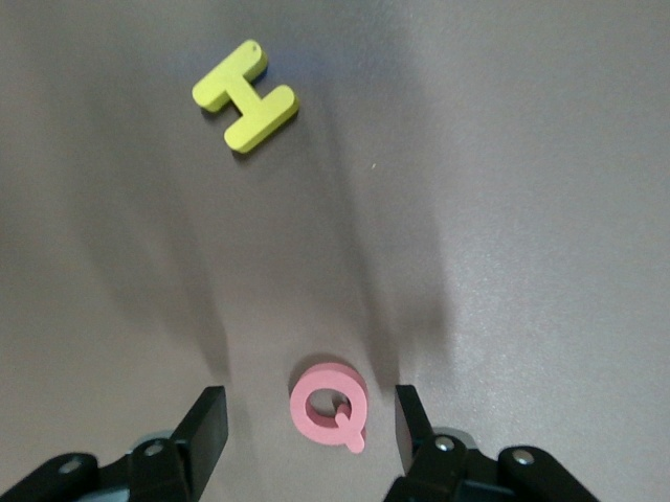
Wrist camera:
depth check: the spot at [210, 305] vs the spot at [461, 26], which is farther
Tell me briefly.
Answer: The spot at [210, 305] is the farther one.
Based on this photo, what's the distance between the spot at [604, 464] and the spot at [506, 206]? Report lengths in inches. Tell me briefly.
Answer: My estimate is 4.5 inches.
Please compute the straight-line distance between the spot at [461, 26] and the spot at [62, 130]. Report lengths in inches. Tell me briefly.
Answer: About 6.5 inches, straight-line.
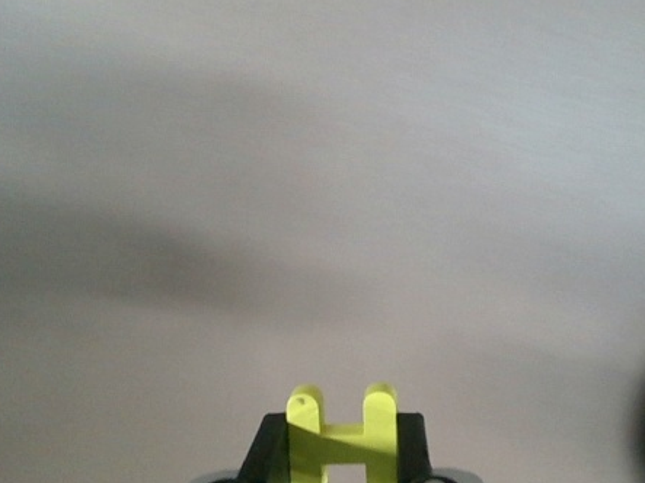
depth check: the spot at [363, 438] vs the spot at [60, 124], which is farther
Tell me briefly.
Answer: The spot at [60, 124] is the farther one.
Based on this photo, what's the distance between the spot at [363, 438] and the spot at [56, 233]? Report lengths in inches. Tell me briefly.
Answer: My estimate is 8.2 inches.
Please compute the straight-line distance between the spot at [60, 124] and the spot at [41, 389]. Report lengths in inches. Tell me briefly.
Answer: About 5.5 inches, straight-line.
